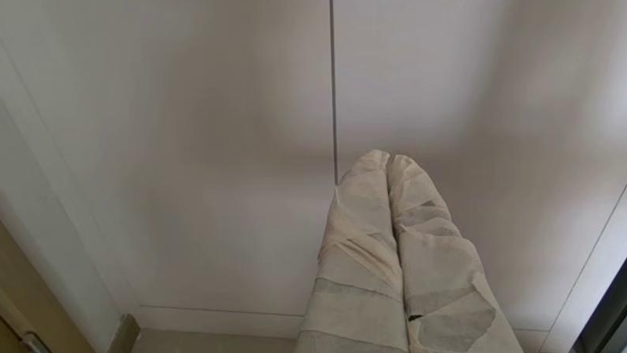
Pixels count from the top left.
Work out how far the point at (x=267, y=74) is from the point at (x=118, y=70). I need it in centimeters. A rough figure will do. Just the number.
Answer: 20
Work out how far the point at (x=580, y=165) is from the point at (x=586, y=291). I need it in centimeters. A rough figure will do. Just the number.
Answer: 33
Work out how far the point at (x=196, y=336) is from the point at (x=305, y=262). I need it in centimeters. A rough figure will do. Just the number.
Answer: 39
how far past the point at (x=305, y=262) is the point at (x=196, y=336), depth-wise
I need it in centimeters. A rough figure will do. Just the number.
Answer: 21
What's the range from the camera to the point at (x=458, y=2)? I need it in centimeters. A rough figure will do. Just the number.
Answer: 61
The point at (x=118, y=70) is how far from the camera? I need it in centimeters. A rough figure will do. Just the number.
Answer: 72
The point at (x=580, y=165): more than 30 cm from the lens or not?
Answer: yes
